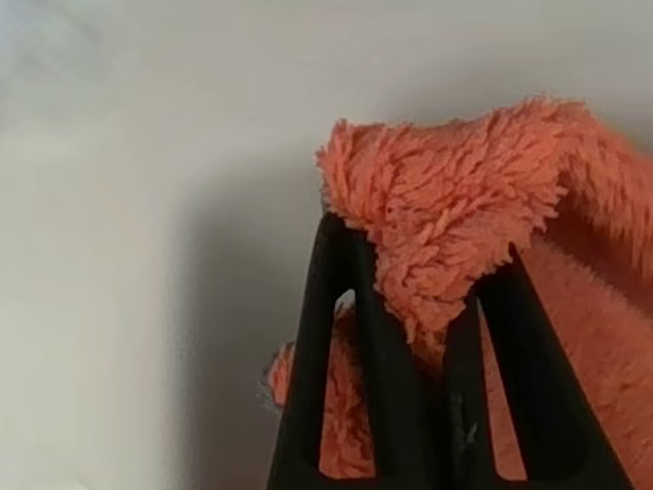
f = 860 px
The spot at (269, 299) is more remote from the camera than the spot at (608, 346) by 1.9 inches.
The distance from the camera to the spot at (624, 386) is 5.0 inches.
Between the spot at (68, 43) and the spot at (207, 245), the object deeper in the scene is the spot at (68, 43).
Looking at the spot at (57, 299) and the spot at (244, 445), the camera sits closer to the spot at (244, 445).
